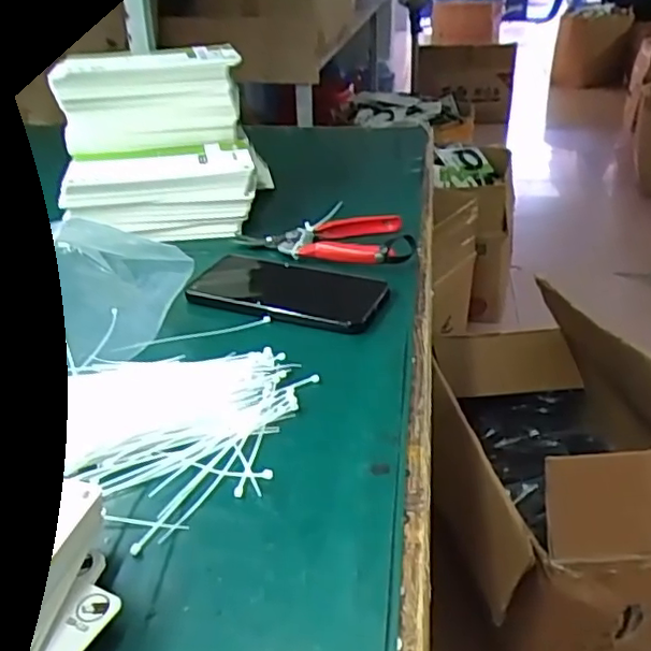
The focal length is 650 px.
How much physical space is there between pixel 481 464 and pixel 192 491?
76.5 cm

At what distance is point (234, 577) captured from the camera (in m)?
0.306

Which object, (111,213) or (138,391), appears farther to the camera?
(111,213)

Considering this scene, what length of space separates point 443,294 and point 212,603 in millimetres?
1348

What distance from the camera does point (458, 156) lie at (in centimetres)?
174.4

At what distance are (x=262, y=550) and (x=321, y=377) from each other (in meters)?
0.142

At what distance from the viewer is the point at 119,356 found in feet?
1.576

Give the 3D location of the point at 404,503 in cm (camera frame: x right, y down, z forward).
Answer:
(4.2, 9.4, 34.6)

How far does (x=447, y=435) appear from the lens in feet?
3.482

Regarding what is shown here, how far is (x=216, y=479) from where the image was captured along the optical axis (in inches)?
14.22

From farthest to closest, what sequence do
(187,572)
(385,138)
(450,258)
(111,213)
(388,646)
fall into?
(450,258)
(385,138)
(111,213)
(187,572)
(388,646)

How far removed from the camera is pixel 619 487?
0.864 meters

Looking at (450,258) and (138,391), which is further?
(450,258)

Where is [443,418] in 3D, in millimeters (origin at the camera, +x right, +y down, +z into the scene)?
(194, 153, 1077)

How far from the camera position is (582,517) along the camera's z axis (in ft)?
2.906

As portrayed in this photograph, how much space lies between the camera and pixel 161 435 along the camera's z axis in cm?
38.6

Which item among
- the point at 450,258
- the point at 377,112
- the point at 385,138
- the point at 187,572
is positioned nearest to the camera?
the point at 187,572

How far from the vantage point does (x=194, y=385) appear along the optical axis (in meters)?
0.418

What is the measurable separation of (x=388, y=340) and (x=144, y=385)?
6.79 inches

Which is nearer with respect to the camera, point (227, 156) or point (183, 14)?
point (227, 156)

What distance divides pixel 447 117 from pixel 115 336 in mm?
1872

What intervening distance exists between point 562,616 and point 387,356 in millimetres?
654

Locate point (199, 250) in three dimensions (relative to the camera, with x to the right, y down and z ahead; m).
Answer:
(-0.122, -0.072, 0.635)
